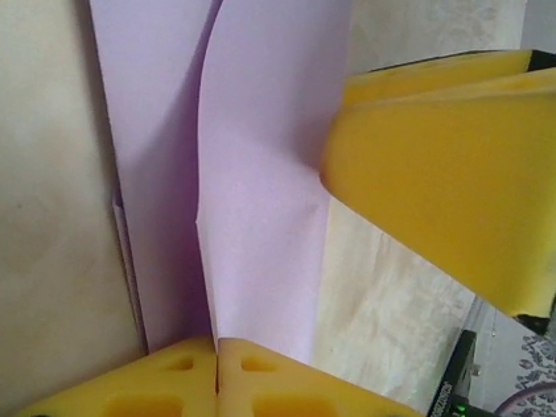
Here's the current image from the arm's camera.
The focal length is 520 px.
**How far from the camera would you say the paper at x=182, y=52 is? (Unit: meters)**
0.078 meters

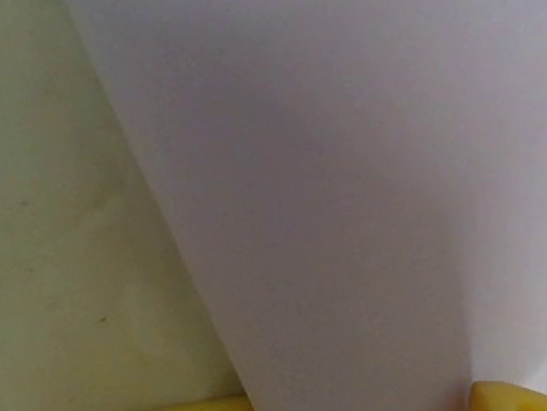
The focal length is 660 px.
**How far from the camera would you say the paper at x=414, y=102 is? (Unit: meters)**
0.072 meters

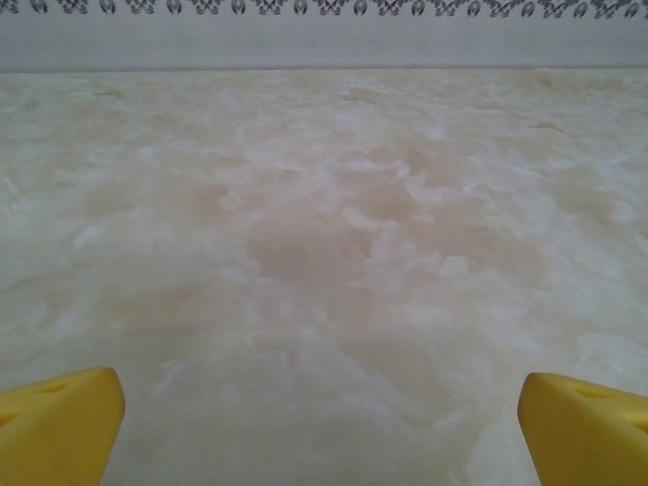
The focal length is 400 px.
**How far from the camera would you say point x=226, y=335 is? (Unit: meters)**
0.184 meters

